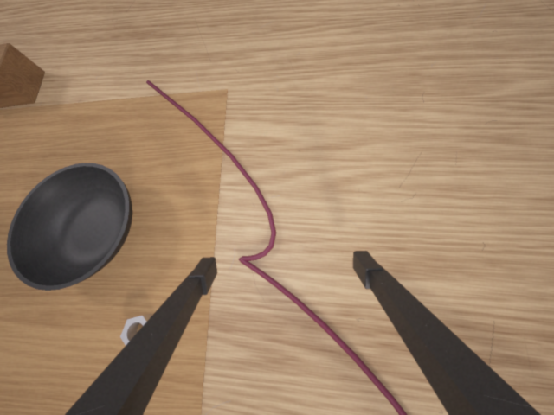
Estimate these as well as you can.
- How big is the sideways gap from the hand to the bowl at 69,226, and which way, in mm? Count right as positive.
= -180
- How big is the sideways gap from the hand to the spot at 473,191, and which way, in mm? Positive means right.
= 140
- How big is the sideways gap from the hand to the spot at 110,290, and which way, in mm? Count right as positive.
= -134
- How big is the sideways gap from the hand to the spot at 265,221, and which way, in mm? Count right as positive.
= -14
